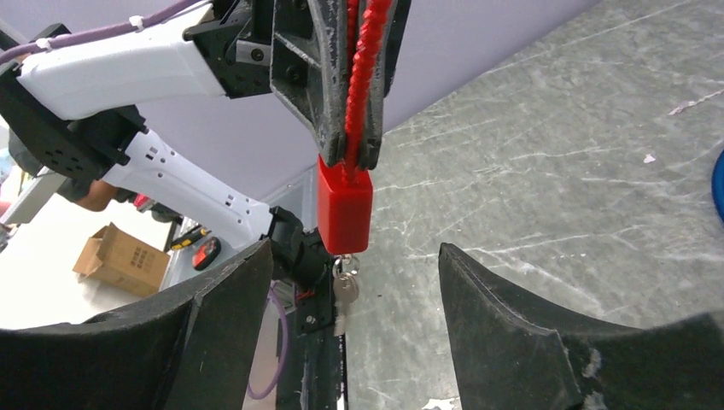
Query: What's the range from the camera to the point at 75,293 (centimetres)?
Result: Roughly 235.5 centimetres.
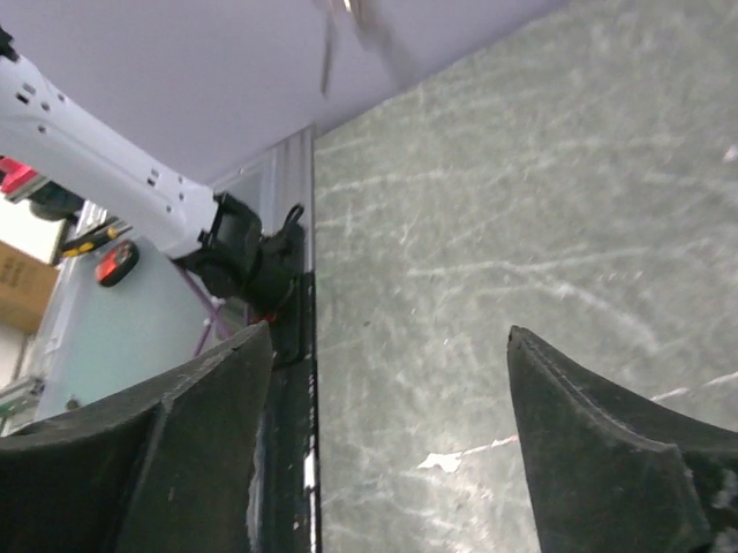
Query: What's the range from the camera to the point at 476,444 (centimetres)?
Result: Roughly 40.3 centimetres.
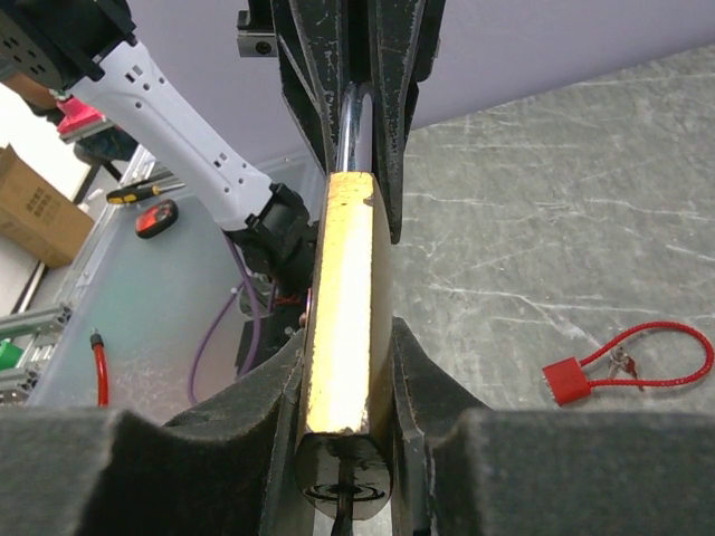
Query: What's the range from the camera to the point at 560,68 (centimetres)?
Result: Roughly 67.7 centimetres.
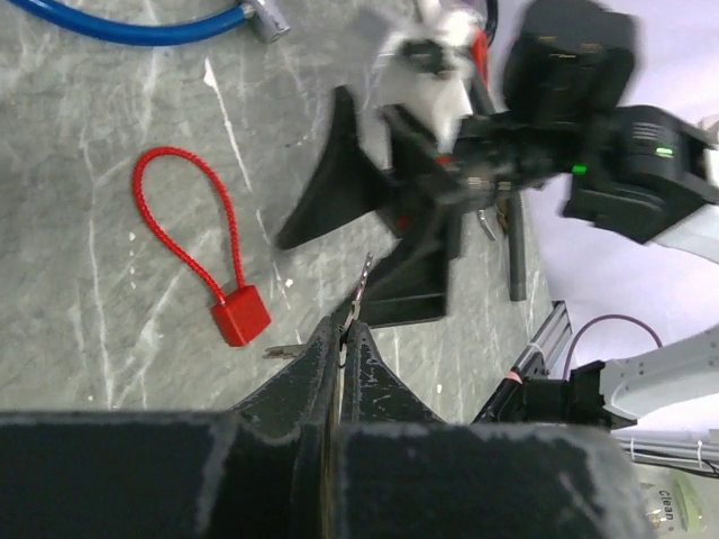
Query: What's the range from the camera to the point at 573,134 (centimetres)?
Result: Roughly 30.3 centimetres.
